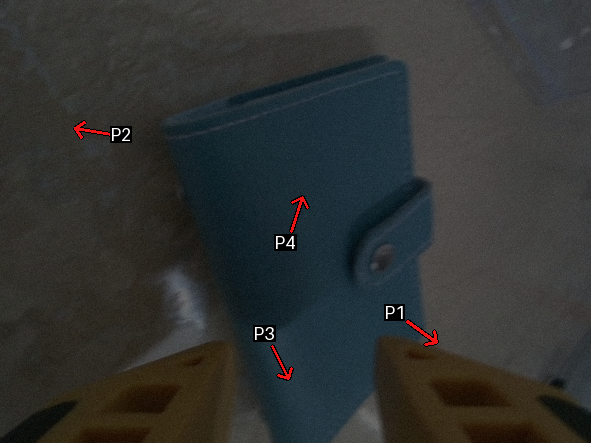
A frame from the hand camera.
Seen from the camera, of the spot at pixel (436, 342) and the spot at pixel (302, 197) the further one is the spot at pixel (436, 342).
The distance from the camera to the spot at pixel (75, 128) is 0.074 m.
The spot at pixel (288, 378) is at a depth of 0.104 m.
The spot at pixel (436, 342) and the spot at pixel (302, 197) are 0.156 m apart.
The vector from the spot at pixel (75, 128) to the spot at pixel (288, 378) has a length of 0.079 m.
